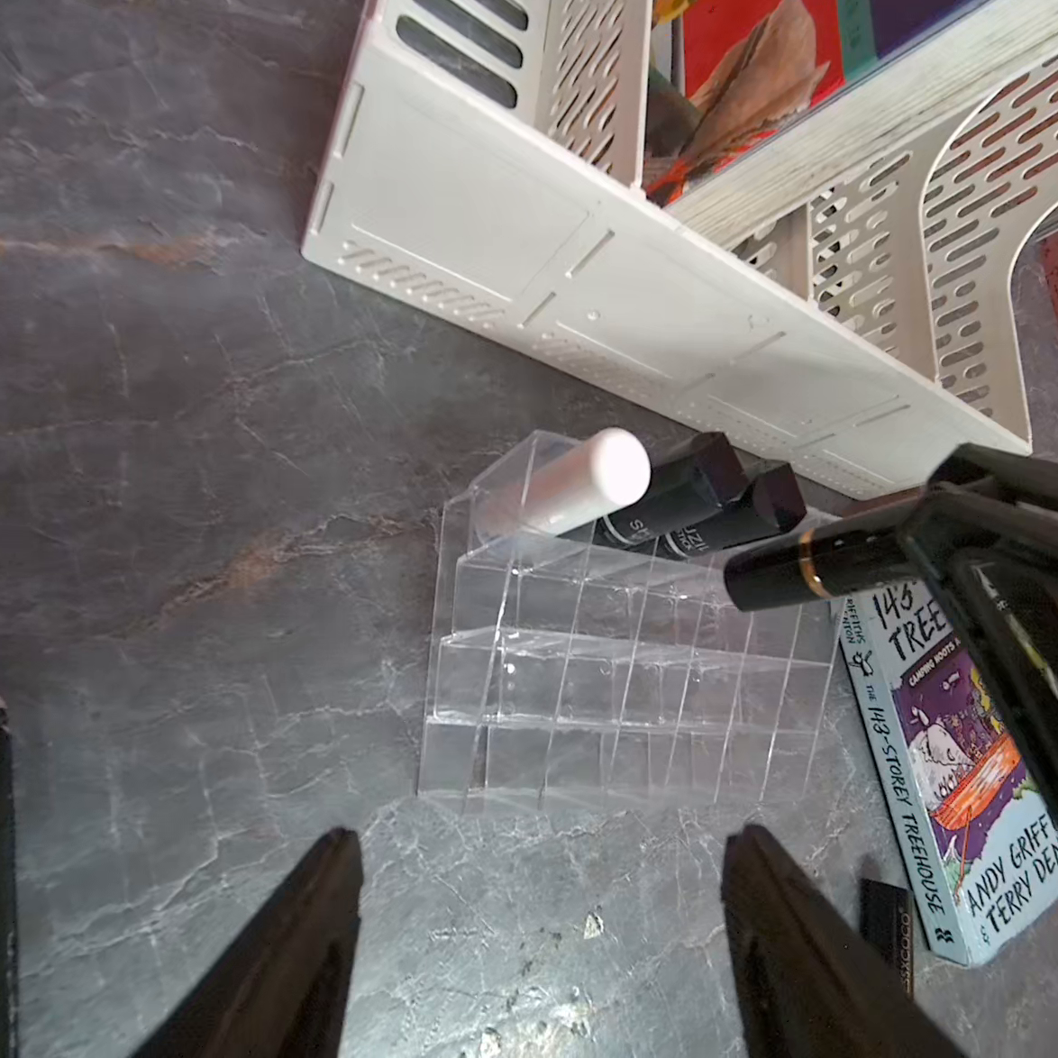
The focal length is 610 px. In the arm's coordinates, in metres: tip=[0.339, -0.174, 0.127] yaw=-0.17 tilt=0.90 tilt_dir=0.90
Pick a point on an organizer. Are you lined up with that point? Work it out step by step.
Organizer: pixel (613, 691)
Going straight down, the gripper lands at: (353, 781)
Offset right in the picture ~ 0.101 m
Offset up in the picture ~ 0.026 m
Picture right, in the arm's axes = (cos(yaw), sin(yaw)) = (cos(-0.17), sin(-0.17)) = (0.986, -0.169)
Picture up, in the arm's axes = (-sin(yaw), cos(yaw)) = (0.169, 0.986)
Move = offset right * picture right + offset up * picture up = 0.101 * (0.986, -0.169) + 0.026 * (0.169, 0.986) = (0.104, 0.009) m
Target = tip + move = (0.339, -0.174) + (0.104, 0.009) = (0.443, -0.165) m
Length of the move = sqrt(0.104**2 + 0.009**2) = 0.104 m
Lined up (within 0.02 m)? 0.104 >= 0.02, so no
